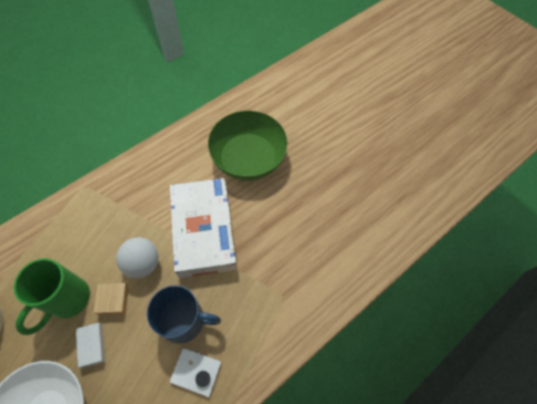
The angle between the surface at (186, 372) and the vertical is 90°.
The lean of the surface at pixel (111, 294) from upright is 90°.
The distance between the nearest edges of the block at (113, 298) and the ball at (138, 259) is 11 mm.
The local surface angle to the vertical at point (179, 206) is 90°.
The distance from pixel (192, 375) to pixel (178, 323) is 79 mm.
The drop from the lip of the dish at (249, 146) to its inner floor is 47 mm.
